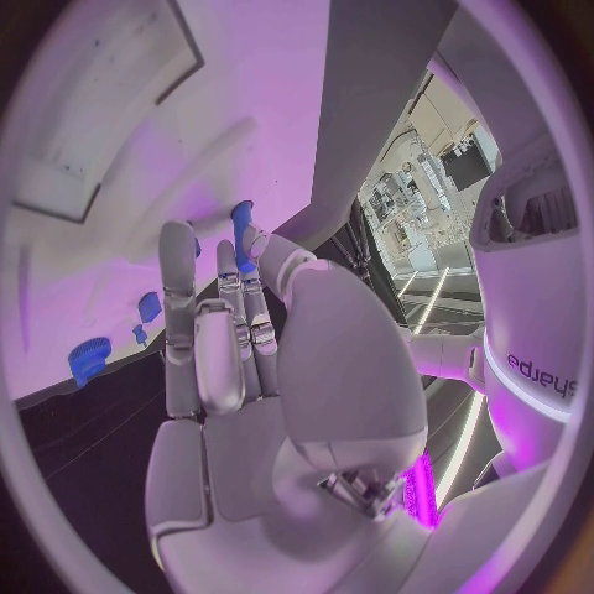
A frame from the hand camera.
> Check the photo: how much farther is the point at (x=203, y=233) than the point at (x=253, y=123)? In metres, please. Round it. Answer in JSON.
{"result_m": 0.05}
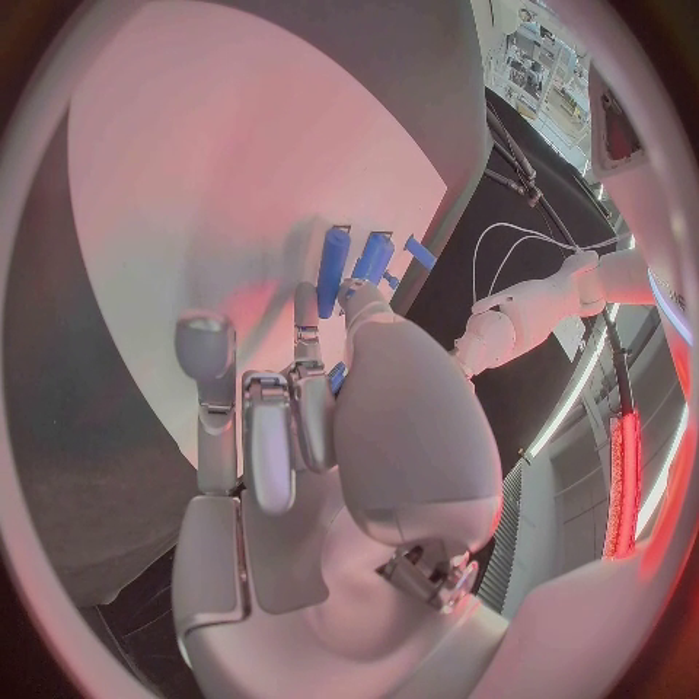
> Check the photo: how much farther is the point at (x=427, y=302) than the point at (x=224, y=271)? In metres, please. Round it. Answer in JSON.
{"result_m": 0.67}
